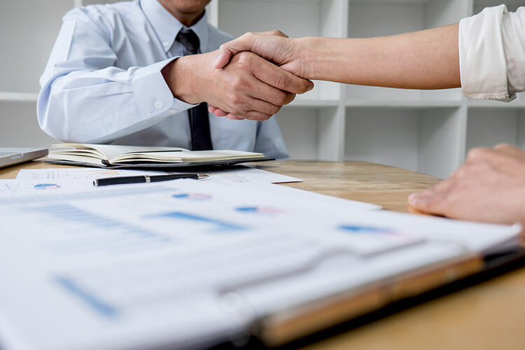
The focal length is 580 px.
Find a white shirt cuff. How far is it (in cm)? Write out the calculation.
Location: (484, 55)
Endpoints: (482, 10), (485, 98)
Size in the image = √((485 − 482)² + (98 − 10)²) = 88 px
Real size ≈ 10.4 cm
Distance from the camera = focal length × real size / size in the image = 580 × 10.4 / 88 = 68.5 cm
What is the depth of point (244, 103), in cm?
90.6
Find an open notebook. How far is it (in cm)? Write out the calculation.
Location: (145, 156)
Endpoints: (48, 156), (267, 158)
Size in the image = √((267 − 48)² + (158 − 156)²) = 219 px
Real size ≈ 30.3 cm
Distance from the camera = focal length × real size / size in the image = 580 × 30.3 / 219 = 80.2 cm
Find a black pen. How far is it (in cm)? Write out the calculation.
Location: (146, 179)
Endpoints: (93, 182), (208, 175)
Size in the image = √((208 − 93)² + (182 − 175)²) = 115 px
Real size ≈ 12.9 cm
Distance from the camera = focal length × real size / size in the image = 580 × 12.9 / 115 = 65.1 cm
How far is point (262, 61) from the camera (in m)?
0.878
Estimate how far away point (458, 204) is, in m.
0.512
